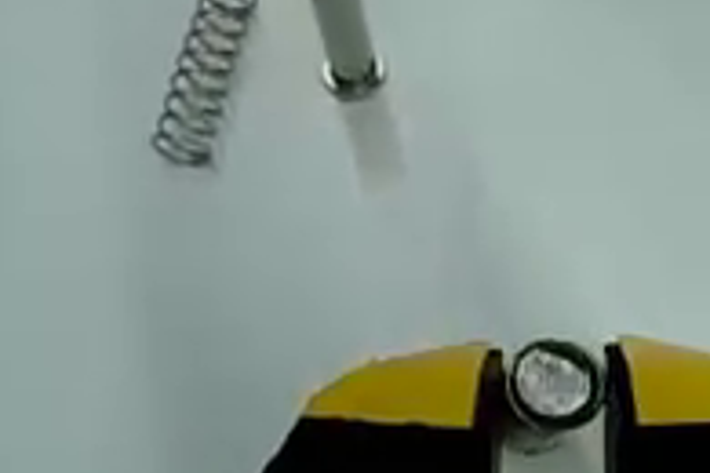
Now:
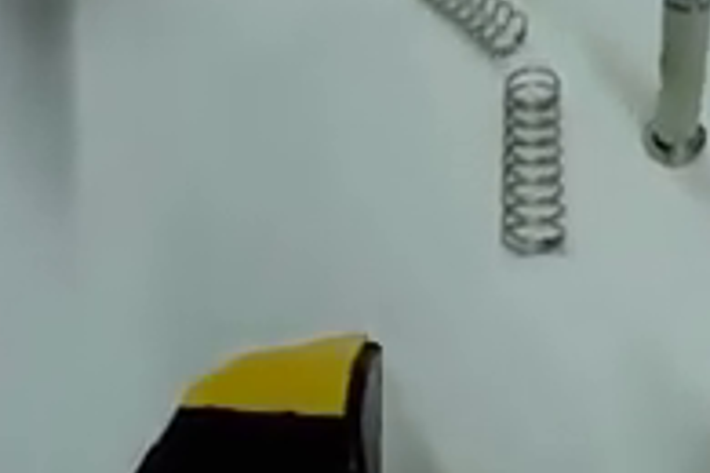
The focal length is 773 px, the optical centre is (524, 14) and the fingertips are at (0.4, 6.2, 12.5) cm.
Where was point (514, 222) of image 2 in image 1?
[170, 129]
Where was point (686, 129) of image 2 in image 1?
[358, 63]
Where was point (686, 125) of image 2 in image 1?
[358, 59]
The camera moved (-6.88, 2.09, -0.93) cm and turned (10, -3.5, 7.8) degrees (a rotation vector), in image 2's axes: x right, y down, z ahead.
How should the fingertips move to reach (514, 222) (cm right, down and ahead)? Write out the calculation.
Match in image 1: (170, 129)
Lens distortion: too large to triangulate
Depth ≈ 19.2 cm
Right of the camera = (x - centre x) * depth / focal length = (514 - 524) * 19.2 / 773 = -0.2 cm
Down from the camera = (y - centre y) * depth / focal length = (222 - 14) * 19.2 / 773 = 5.2 cm
Offset = (right, down, depth) - fingertips = (-0.2, 5.2, 19.2) - (0.4, 6.2, 12.5) = (-0.6, -1.0, 6.7) cm
Would closing now pinch that exact spot? no
